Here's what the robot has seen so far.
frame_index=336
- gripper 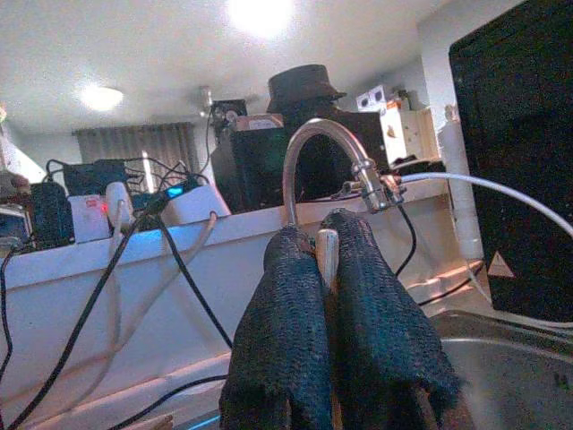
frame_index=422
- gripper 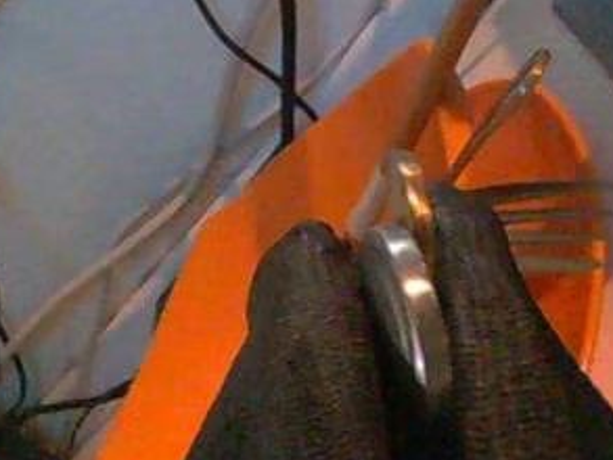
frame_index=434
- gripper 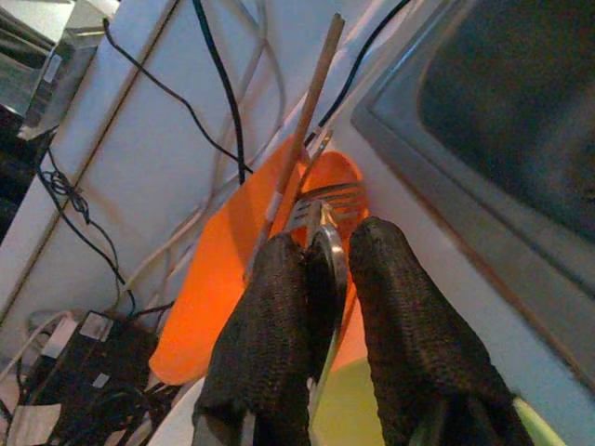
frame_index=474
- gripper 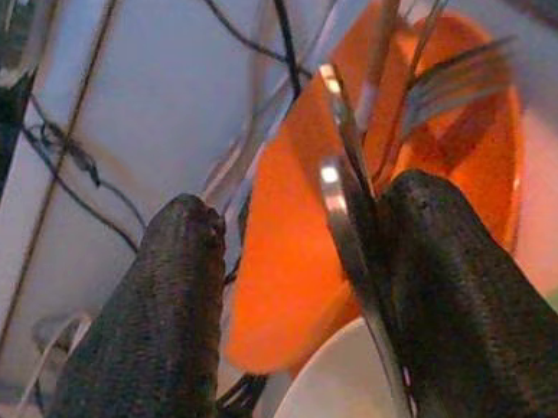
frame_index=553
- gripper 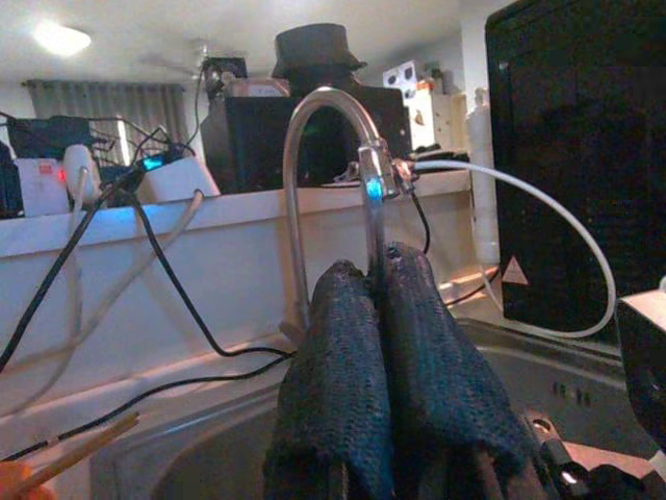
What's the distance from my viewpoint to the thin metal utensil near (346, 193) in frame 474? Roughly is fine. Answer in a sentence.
The image puts the thin metal utensil near (346, 193) in frame 474 at a depth of 3 in.
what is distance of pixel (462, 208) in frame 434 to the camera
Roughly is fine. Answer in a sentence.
The camera sees pixel (462, 208) in frame 434 at a depth of 7 in.
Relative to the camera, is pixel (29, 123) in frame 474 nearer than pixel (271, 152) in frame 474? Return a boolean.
False
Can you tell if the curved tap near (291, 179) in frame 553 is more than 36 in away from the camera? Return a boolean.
False
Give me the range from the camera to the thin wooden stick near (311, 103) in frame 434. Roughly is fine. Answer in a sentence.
Measured from the camera, the thin wooden stick near (311, 103) in frame 434 is 9 in away.
